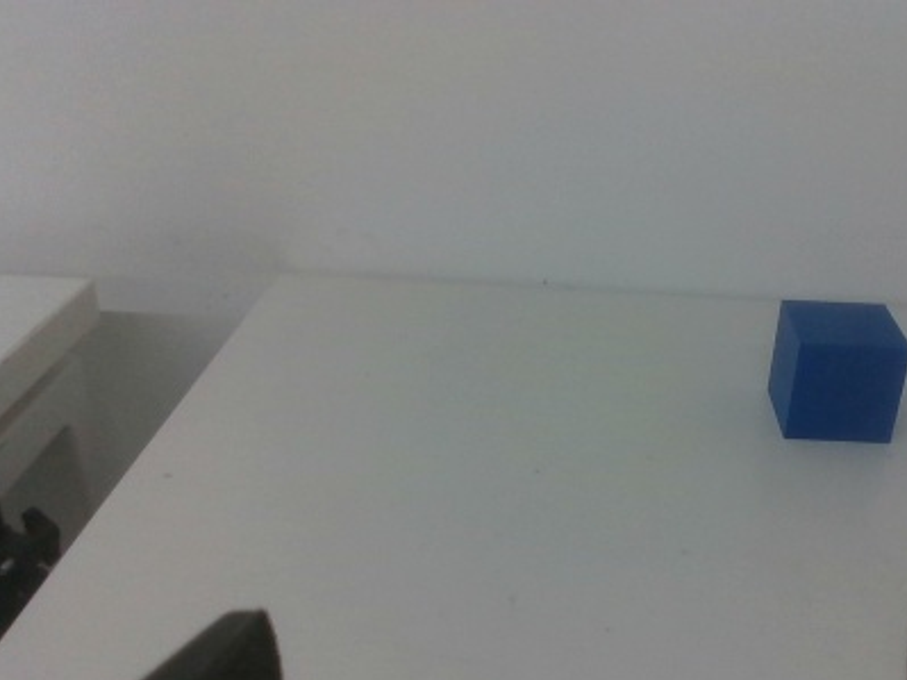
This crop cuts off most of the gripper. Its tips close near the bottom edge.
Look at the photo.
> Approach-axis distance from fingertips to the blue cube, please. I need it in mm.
337 mm
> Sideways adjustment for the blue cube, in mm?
117 mm to the right
